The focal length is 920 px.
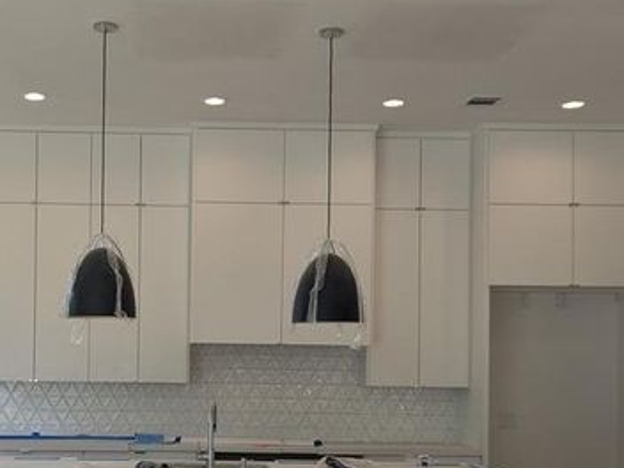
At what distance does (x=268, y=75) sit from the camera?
5.41m

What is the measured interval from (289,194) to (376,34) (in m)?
1.91

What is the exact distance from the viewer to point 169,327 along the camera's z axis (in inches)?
252

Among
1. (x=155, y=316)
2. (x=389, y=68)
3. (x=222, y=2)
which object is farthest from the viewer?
(x=155, y=316)

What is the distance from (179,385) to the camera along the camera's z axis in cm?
664

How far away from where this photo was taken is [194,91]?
18.7 feet

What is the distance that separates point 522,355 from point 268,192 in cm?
226

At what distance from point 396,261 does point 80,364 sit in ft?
7.71

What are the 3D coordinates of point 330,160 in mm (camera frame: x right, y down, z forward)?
(112, -487, 6433)

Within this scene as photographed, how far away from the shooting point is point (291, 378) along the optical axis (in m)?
6.76

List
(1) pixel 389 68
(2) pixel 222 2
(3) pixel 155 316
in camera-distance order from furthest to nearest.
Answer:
(3) pixel 155 316
(1) pixel 389 68
(2) pixel 222 2

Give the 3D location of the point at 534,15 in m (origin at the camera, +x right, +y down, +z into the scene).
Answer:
(1.01, -1.00, 4.60)

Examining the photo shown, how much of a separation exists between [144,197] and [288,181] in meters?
1.01

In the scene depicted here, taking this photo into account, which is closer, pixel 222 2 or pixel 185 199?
pixel 222 2

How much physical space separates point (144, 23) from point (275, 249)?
2.27m

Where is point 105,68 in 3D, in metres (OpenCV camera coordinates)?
(-1.16, -0.92, 5.18)

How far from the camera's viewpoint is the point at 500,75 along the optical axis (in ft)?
18.2

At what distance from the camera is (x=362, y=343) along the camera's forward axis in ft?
19.2

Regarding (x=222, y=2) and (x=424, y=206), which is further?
(x=424, y=206)

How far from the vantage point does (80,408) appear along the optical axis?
21.3ft

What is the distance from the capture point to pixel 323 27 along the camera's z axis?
15.3 feet

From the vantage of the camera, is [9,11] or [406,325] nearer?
[9,11]

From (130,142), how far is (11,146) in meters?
0.84
